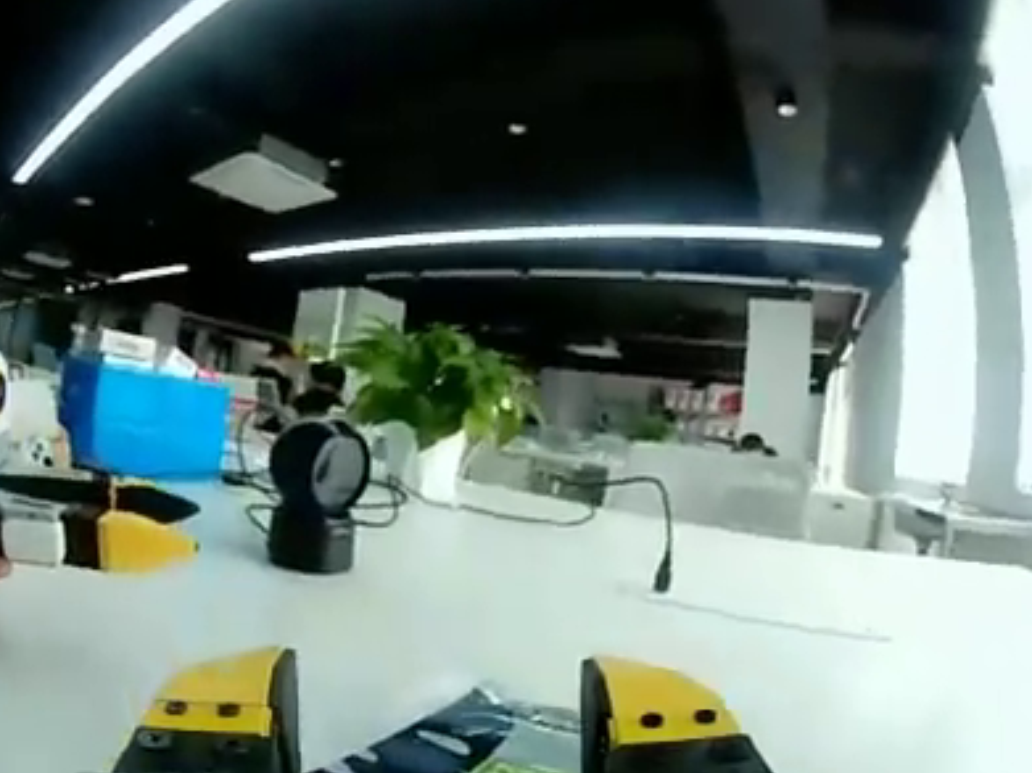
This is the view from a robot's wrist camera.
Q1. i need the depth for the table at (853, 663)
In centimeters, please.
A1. 32.6 centimetres

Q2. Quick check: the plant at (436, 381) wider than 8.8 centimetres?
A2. Yes

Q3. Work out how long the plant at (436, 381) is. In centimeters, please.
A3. 32.0 centimetres

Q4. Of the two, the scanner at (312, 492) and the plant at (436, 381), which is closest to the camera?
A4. The scanner

